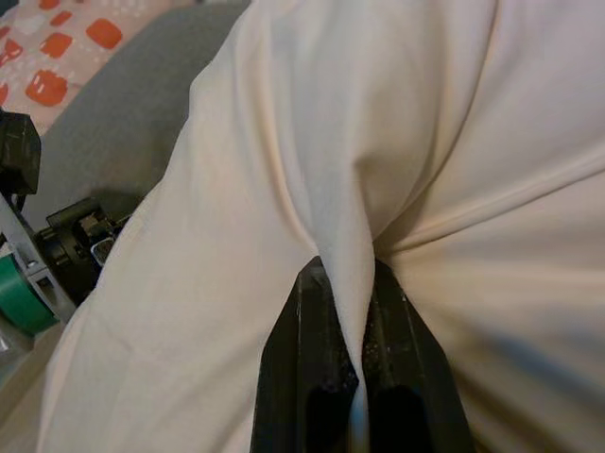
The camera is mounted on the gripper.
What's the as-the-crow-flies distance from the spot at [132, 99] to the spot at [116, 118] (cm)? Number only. 2.4
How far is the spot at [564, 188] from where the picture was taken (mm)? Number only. 83
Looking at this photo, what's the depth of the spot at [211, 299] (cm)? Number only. 11.5
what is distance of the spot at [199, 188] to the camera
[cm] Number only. 13.3
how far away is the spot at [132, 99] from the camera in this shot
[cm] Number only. 37.3
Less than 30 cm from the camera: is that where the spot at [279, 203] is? Yes
